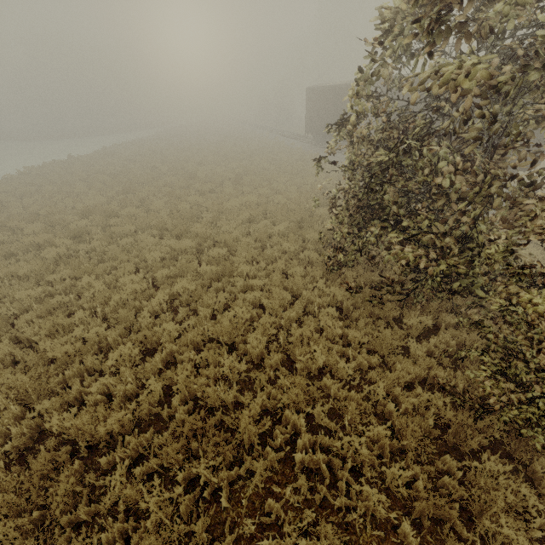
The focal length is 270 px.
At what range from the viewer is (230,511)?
3814mm

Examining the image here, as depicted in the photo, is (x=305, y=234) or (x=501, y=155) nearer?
(x=501, y=155)

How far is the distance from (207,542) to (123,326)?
4542 mm

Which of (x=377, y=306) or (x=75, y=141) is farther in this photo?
(x=75, y=141)

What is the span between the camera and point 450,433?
168 inches

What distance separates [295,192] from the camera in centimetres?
1562

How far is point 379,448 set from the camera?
14.0 feet

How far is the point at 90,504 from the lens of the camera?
393cm

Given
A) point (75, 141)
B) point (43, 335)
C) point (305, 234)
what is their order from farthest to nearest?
point (75, 141) → point (305, 234) → point (43, 335)

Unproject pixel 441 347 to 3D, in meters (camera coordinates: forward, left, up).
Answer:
(5.83, -3.62, -1.59)

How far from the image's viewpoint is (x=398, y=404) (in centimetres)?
495

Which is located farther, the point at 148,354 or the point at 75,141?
the point at 75,141

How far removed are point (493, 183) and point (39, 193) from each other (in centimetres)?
2209

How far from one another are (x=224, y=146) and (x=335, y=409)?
29.8 meters

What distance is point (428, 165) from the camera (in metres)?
4.48

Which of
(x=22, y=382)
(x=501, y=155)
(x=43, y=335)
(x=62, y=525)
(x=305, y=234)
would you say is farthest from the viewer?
(x=305, y=234)

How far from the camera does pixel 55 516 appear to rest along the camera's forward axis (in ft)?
11.7

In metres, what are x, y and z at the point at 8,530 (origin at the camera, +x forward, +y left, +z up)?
(3.31, 3.20, -3.13)

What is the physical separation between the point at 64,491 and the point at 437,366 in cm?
632

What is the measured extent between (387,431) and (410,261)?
9.48ft

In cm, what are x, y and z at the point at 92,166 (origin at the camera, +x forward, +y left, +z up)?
(2383, 1575, 927)
